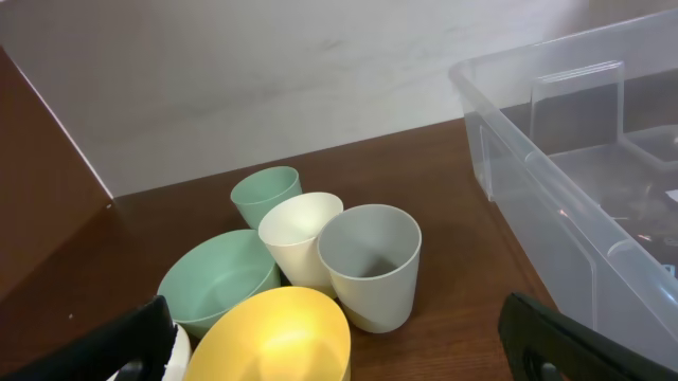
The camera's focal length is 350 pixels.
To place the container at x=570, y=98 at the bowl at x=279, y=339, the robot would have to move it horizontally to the left in the image.
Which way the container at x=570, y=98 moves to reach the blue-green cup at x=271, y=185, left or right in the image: left.
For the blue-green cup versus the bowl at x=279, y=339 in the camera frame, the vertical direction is up.
